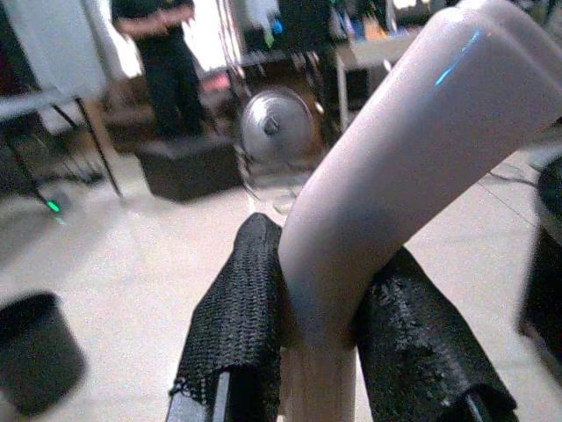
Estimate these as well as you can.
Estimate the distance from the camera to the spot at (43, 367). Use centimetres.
87.9
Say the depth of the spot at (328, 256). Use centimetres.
6.7
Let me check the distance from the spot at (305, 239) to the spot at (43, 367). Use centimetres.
107.2
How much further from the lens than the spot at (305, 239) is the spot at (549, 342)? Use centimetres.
76.3
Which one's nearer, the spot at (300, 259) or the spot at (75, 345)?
spot at (300, 259)
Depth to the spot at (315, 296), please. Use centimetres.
7.1
